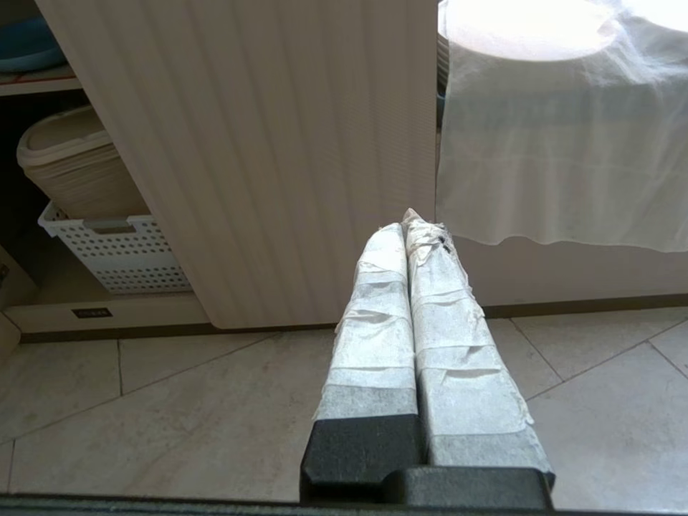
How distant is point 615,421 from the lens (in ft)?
2.271

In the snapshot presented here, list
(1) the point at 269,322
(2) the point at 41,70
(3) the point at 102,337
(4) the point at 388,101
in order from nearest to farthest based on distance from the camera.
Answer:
(4) the point at 388,101 < (2) the point at 41,70 < (1) the point at 269,322 < (3) the point at 102,337

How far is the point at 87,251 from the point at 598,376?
3.022 feet

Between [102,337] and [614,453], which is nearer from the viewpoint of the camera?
[614,453]

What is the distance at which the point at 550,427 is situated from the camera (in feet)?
2.287

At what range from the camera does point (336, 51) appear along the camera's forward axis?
0.506 metres

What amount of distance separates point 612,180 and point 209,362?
29.39 inches

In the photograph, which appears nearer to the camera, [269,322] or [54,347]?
[269,322]

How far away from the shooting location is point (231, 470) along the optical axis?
0.739 m

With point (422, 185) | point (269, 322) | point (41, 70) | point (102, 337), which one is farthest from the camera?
point (102, 337)

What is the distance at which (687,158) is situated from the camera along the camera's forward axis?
0.585 meters

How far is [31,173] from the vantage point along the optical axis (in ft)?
2.472

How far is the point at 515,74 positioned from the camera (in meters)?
0.540

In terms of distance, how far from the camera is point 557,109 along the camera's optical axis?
0.554 metres

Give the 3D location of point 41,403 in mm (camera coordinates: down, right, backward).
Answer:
(270, -559, -870)

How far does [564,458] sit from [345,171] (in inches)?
20.89

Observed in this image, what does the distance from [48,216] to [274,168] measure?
18.21 inches

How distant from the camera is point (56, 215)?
81.5 centimetres

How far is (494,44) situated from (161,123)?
42.5 centimetres

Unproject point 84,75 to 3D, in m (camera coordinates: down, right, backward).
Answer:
(-0.206, -0.293, -0.531)

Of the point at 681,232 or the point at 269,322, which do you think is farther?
the point at 269,322

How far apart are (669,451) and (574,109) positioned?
0.524 m

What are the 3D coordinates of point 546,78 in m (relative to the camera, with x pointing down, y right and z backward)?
(-0.216, 0.243, -0.537)
